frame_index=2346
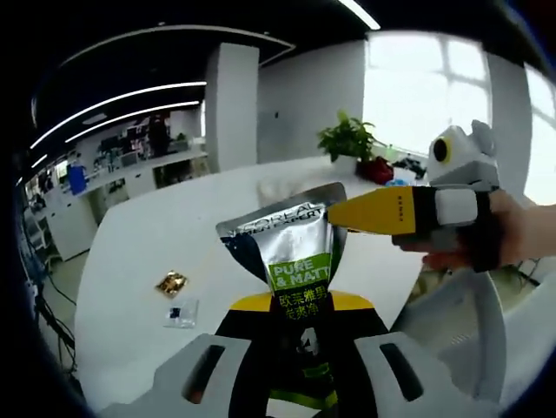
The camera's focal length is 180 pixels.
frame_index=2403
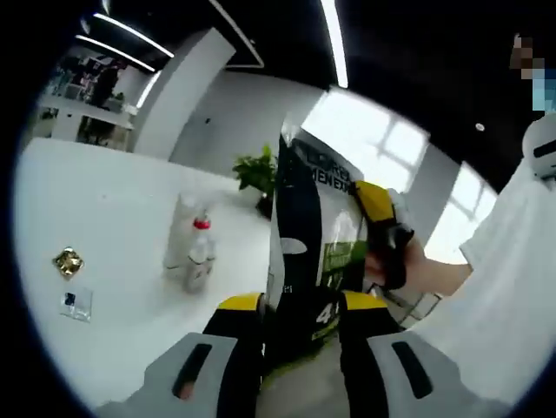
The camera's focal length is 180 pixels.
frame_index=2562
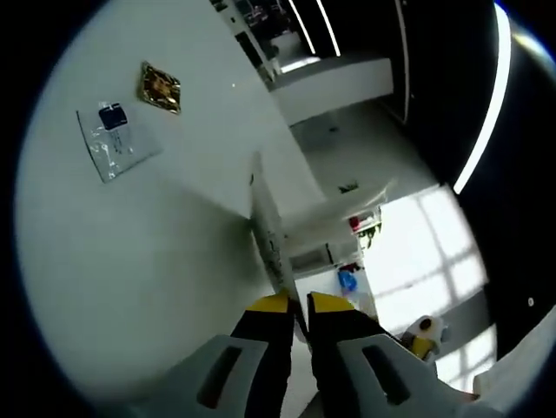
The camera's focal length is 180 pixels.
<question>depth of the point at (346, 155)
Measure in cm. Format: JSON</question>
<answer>{"estimate_cm": 278.1}</answer>
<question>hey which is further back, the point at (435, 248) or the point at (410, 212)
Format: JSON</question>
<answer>{"estimate": "point at (410, 212)"}</answer>
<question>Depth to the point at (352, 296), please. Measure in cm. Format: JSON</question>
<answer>{"estimate_cm": 79.4}</answer>
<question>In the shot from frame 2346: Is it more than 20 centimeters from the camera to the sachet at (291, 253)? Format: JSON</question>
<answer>{"estimate": false}</answer>
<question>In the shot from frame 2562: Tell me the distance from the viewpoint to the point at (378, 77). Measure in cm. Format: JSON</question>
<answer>{"estimate_cm": 202.5}</answer>
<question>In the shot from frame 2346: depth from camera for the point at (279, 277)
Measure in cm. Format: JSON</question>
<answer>{"estimate_cm": 10.6}</answer>
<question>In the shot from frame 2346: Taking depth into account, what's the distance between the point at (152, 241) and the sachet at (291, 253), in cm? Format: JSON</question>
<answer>{"estimate_cm": 53.2}</answer>
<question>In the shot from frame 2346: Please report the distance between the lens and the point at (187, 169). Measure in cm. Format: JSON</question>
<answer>{"estimate_cm": 252.8}</answer>
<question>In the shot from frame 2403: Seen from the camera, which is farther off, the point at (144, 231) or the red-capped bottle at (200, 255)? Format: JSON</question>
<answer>{"estimate": "point at (144, 231)"}</answer>
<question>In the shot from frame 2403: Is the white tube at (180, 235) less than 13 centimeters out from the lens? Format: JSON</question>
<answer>{"estimate": false}</answer>
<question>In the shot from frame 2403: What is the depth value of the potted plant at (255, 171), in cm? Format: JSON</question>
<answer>{"estimate_cm": 105.6}</answer>
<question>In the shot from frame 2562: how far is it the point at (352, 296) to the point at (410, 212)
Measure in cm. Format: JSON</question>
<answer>{"estimate_cm": 195.4}</answer>
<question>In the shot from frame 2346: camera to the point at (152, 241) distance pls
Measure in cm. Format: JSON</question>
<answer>{"estimate_cm": 42.4}</answer>
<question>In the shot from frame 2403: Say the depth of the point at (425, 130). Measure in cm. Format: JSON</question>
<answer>{"estimate_cm": 203.5}</answer>
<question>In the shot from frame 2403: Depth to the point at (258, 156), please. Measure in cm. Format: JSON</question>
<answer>{"estimate_cm": 254.5}</answer>
